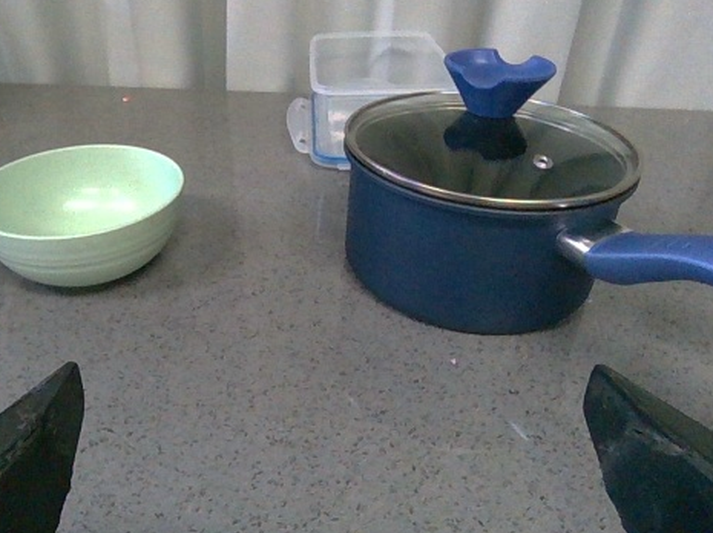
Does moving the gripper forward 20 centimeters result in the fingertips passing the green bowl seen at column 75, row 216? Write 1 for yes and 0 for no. 0
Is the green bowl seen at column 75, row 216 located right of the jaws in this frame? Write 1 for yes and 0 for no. 0
